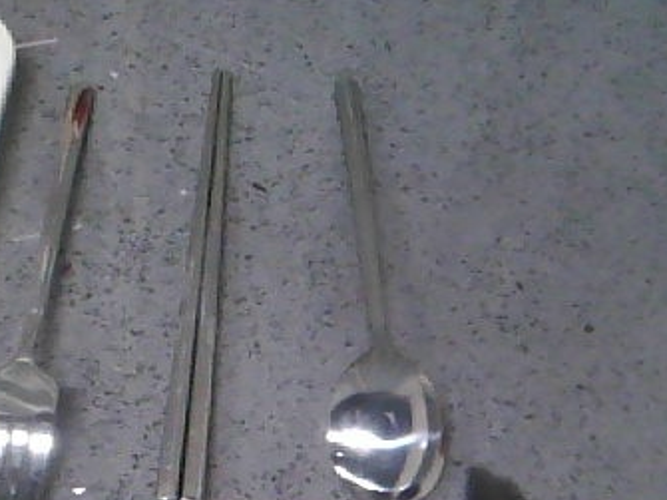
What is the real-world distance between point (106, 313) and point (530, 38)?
22.3 centimetres

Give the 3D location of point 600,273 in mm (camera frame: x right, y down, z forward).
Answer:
(93, 9, 355)

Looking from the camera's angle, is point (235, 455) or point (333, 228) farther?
point (333, 228)

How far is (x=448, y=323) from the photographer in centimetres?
33.3

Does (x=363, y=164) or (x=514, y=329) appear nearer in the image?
(x=514, y=329)

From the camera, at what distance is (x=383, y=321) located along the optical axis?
32.7 centimetres

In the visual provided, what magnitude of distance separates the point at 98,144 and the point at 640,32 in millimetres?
238

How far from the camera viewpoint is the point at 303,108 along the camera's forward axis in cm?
39.0

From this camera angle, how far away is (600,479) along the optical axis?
30.4 centimetres

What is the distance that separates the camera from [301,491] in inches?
11.35

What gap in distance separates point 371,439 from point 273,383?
36 mm

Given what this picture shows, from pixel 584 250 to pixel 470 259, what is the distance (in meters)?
0.042

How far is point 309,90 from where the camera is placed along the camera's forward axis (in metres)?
0.397

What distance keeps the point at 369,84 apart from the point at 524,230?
9.0 centimetres

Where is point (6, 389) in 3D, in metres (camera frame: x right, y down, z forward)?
(-0.099, 0.042, 0.290)

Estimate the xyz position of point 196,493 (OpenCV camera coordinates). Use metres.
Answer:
(-0.040, 0.071, 0.280)

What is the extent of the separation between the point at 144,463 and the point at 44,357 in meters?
0.050

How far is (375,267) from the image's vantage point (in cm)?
33.8

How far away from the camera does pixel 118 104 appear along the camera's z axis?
0.379 m

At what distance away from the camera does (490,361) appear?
1.069 ft

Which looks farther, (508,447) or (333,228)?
(333,228)

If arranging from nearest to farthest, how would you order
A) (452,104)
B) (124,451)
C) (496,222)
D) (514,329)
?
1. (124,451)
2. (514,329)
3. (496,222)
4. (452,104)

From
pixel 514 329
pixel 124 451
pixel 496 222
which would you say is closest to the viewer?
pixel 124 451
